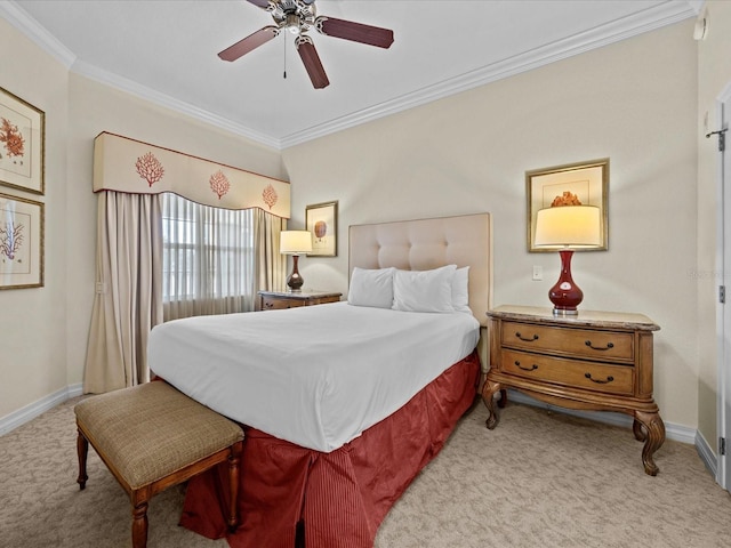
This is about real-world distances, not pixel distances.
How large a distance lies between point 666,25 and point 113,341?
4.92 m

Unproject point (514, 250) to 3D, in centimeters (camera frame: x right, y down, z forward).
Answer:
(127, -20, 288)

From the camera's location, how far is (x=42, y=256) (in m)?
2.63

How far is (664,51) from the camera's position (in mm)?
2316

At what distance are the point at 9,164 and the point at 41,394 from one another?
173 cm

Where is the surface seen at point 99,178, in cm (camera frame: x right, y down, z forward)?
(-233, -84, 297)

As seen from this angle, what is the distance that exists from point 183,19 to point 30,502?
3.04m

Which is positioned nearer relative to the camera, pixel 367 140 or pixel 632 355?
pixel 632 355

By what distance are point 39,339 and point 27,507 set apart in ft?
4.99

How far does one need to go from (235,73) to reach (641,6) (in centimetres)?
315

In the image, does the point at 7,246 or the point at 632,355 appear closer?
the point at 632,355

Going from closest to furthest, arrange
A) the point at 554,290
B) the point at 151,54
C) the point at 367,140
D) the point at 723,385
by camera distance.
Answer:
the point at 723,385
the point at 554,290
the point at 151,54
the point at 367,140

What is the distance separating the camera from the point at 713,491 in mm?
1730

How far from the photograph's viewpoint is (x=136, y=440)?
51.0 inches

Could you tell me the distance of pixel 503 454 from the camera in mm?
2088

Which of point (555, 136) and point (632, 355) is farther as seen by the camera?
point (555, 136)

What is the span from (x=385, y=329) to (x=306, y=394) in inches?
33.2

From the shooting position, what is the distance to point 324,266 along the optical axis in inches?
170

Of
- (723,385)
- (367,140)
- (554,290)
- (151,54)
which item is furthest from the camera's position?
(367,140)

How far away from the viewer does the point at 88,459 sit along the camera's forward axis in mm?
2023

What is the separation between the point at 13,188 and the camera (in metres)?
2.39

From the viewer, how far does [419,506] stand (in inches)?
64.1

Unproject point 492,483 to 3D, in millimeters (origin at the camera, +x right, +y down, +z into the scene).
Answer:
(680, 1120, 1810)
